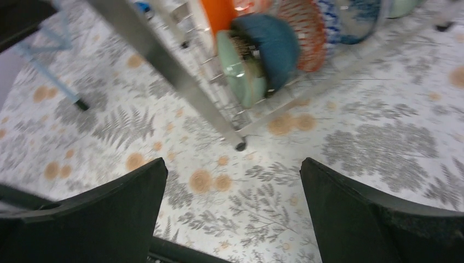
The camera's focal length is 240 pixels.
**Question:** How far apart are the jaw tips and the blue-and-white bowl @ (x=332, y=35)?
[A] 24.4 cm
[B] 15.5 cm
**Answer:** A

